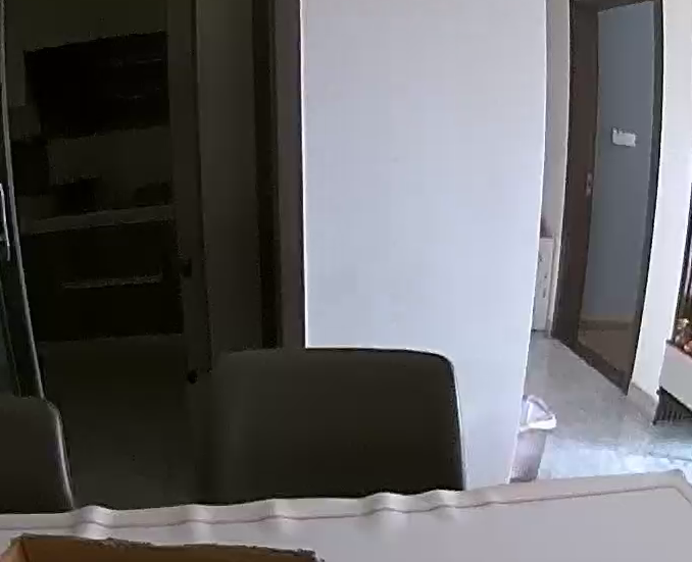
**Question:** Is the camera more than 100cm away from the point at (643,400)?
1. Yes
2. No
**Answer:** 1

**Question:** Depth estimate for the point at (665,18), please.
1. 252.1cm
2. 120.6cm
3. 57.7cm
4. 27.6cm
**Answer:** 1

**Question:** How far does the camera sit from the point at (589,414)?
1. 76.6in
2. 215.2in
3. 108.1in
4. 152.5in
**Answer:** 3

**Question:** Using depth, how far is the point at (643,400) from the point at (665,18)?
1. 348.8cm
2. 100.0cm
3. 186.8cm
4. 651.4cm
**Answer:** 3

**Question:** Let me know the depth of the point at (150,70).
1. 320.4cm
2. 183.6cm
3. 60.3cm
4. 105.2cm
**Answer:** 1

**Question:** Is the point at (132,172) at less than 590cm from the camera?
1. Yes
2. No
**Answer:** 1

